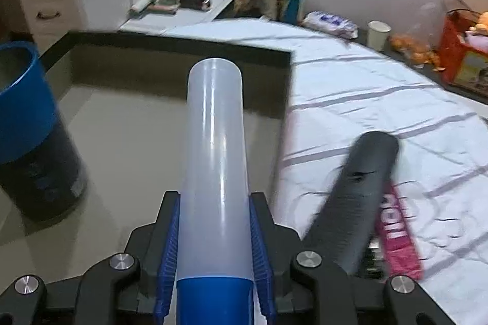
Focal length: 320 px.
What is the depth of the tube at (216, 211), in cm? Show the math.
Physical span ≈ 2.5 cm
Endpoints: (179, 211), (250, 211)
Apparent span = 250 - 179 = 71 px
Depth = focal length · physical span / apparent span = 320 · 2.5 / 71 = 11.3 cm
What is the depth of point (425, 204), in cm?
20.5
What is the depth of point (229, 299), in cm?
8.4
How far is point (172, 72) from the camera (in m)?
0.300
